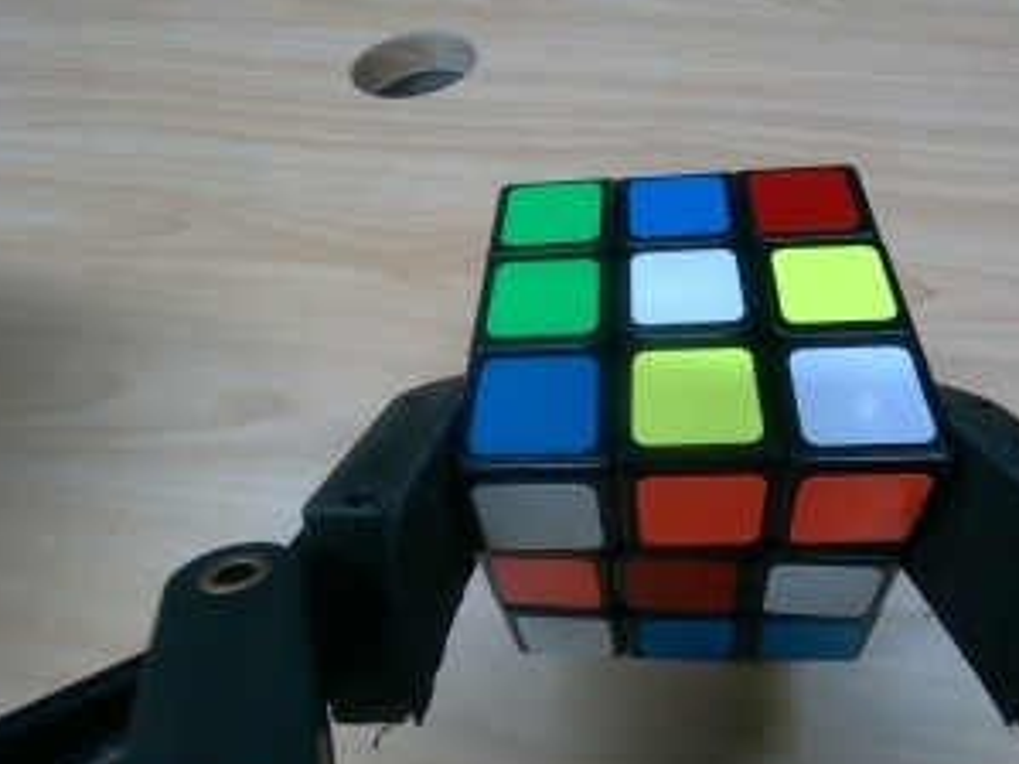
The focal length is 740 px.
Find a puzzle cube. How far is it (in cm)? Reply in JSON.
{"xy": [693, 400], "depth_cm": 8.4}
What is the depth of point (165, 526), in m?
0.17
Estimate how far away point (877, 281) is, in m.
0.09
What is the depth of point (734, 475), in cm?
8.0
